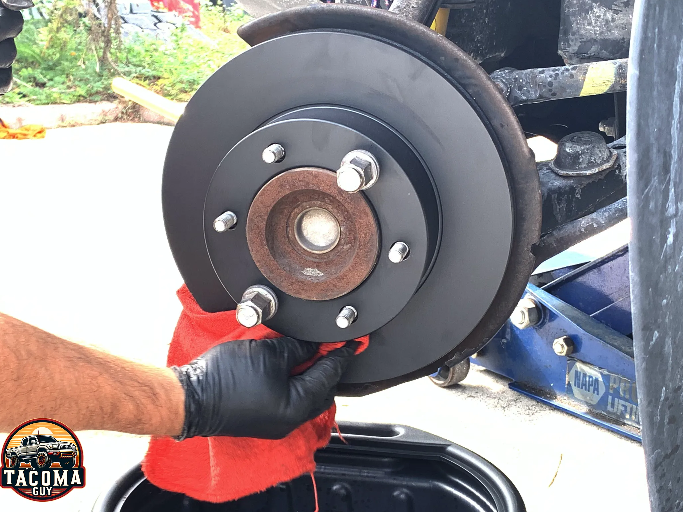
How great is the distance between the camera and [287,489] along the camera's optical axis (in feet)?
3.73

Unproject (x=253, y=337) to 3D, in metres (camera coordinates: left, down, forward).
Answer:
(0.11, 0.10, 0.84)

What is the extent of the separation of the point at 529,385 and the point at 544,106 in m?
0.65

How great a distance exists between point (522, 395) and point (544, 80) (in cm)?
98

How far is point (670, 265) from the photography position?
565 mm

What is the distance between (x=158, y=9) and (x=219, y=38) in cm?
85

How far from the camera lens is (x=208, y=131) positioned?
0.82m

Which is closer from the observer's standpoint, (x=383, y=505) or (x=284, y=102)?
(x=284, y=102)

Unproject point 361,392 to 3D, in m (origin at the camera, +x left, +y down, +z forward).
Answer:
(-0.03, 0.18, 0.90)

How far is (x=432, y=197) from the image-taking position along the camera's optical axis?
741mm

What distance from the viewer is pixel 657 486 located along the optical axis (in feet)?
1.94

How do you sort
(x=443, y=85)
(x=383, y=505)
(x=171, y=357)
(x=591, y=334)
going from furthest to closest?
(x=591, y=334) > (x=383, y=505) > (x=171, y=357) > (x=443, y=85)

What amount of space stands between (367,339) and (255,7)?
854 mm

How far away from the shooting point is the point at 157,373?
2.69 feet

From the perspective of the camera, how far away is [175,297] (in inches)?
90.8

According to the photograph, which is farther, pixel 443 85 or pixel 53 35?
pixel 53 35

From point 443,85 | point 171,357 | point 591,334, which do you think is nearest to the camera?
point 443,85

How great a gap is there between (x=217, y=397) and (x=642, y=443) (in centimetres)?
46

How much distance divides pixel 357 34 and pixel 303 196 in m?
0.18

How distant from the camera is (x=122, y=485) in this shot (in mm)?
1005

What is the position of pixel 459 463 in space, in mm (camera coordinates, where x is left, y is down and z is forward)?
(-181, 318, 1054)

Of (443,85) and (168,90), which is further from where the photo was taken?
(168,90)

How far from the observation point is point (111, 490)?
38.8 inches
